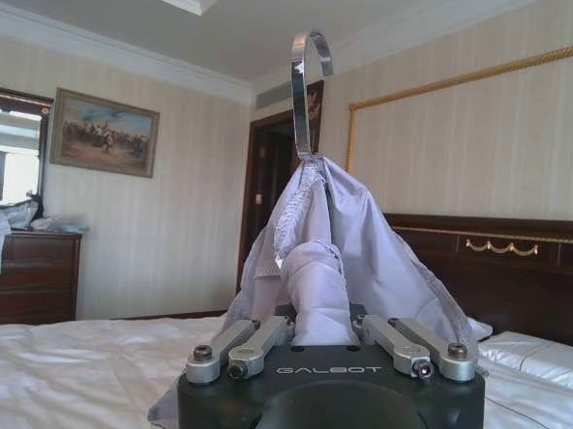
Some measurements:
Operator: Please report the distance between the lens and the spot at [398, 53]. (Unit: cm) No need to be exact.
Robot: 255 centimetres
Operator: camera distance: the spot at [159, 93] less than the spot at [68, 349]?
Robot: no
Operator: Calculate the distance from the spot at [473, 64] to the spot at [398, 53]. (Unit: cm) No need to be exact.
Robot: 59 centimetres
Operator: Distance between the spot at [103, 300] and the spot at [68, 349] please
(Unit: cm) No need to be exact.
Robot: 232 centimetres
